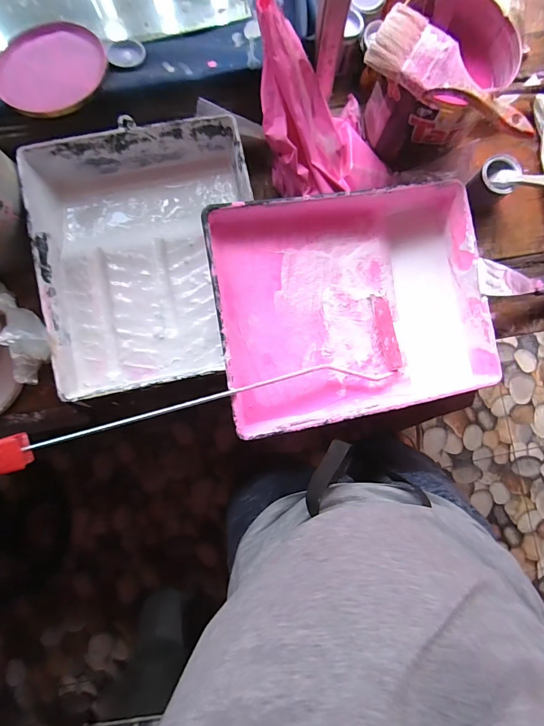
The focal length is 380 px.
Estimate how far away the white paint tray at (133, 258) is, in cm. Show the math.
Edge pixels: (127, 126), (175, 381)
Actual span ≈ 36.6 cm
Span in the image = √((175 - 127)² + (381 - 126)²) = 259 px
Depth = focal length · actual span / span in the image = 380 · 36.6 / 259 = 53.7 cm
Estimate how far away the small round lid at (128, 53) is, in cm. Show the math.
Edge pixels: (106, 54), (146, 54)
Actual span ≈ 5.5 cm
Span in the image = 146 - 106 = 40 px
Depth = focal length · actual span / span in the image = 380 · 5.5 / 40 = 52.2 cm
